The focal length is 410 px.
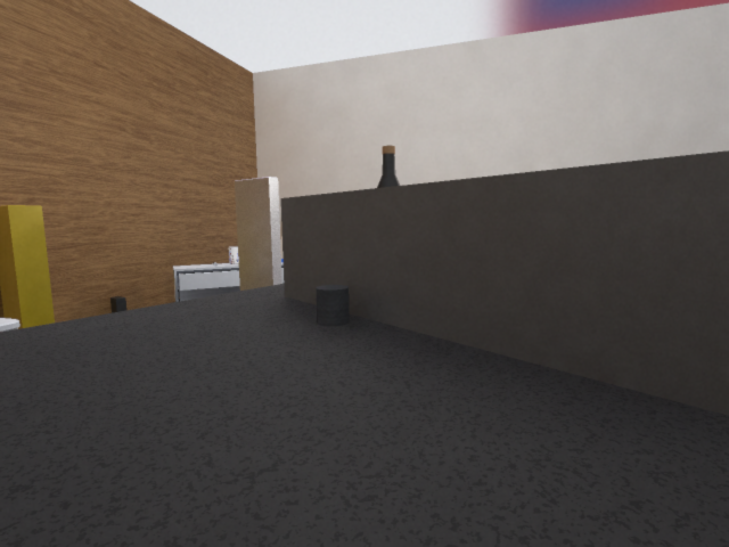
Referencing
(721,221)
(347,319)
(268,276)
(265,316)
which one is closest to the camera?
(721,221)

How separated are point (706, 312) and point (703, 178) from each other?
88 millimetres

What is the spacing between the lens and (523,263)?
369 mm

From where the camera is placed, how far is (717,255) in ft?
0.870

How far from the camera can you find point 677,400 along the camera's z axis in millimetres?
289

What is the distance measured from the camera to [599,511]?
182mm

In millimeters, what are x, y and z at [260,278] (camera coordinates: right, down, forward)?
(-497, 24, 1955)

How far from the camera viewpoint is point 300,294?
0.678 metres

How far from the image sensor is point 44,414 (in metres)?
0.283

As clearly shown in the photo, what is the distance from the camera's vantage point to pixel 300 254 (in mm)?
666

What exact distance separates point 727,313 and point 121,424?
39.9 centimetres

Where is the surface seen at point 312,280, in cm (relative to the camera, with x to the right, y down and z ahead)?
(-8.2, 1.2, 64.4)

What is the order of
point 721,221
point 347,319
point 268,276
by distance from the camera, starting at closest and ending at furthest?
point 721,221 → point 347,319 → point 268,276

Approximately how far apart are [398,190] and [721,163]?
29.2 centimetres

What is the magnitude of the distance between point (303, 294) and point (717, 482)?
54.6cm

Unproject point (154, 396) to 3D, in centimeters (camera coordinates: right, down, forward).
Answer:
(-15.9, 9.3, 31.1)

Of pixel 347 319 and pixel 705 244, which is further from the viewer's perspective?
pixel 347 319

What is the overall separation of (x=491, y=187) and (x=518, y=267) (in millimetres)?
79

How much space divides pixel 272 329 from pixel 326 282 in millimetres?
141

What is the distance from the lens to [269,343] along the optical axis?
441mm

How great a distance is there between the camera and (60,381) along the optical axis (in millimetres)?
343

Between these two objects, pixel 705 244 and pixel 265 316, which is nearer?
pixel 705 244
